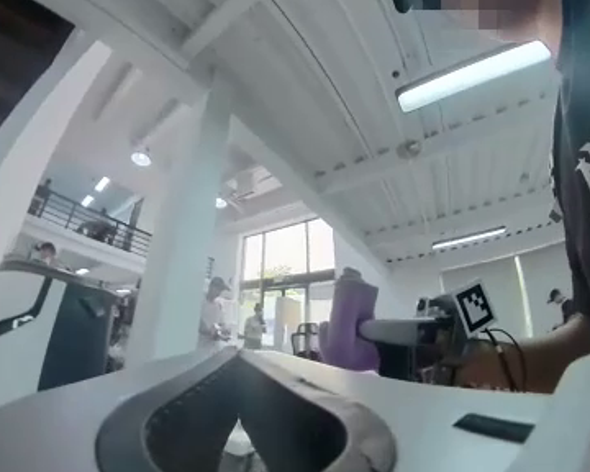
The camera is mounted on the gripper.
Which is the far one, the point at (115, 248) or the point at (254, 35)?
Answer: the point at (115, 248)
Please estimate how far the point at (120, 5) lies from the point at (364, 302). I need it in centimetres.
Answer: approx. 170 cm
Estimate the distance between the camera and the point at (120, 5). I need it in centimetres.
Answer: approx. 79 cm
Find the distance between the point at (364, 302) and the camera. I need it in centimetres.
Answer: approx. 32 cm
Is the point at (110, 223) farther from the camera than the point at (236, 141), or is it the other way around?
Answer: the point at (110, 223)
the depth at the point at (426, 113)? I need it in centimetres.
Answer: approx. 192 cm
How far from the point at (254, 35) is the point at (110, 223)? I need it in centimetres.
Answer: approx. 596 cm
